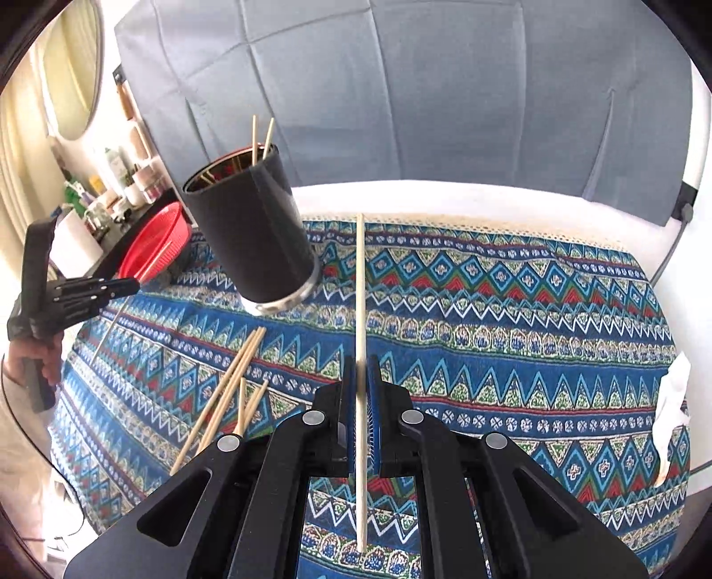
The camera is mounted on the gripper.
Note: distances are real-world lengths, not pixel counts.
Going straight from the spot at pixel x=170, y=243 to the spot at pixel x=160, y=328 covers 133mm.
The direct distance between the spot at pixel x=460, y=199 and the spot at pixel x=260, y=326 works out to 350mm.
The distance between the lens and the spot at pixel x=260, y=326 is 296mm.
The depth of the spot at pixel x=160, y=328 exceeds that of the spot at pixel x=291, y=396 by 89mm.
The distance separating the spot at pixel x=291, y=396 and the spot at pixel x=382, y=160 is roughly 388mm.
Looking through the camera, the spot at pixel x=460, y=199 is about 398mm away.
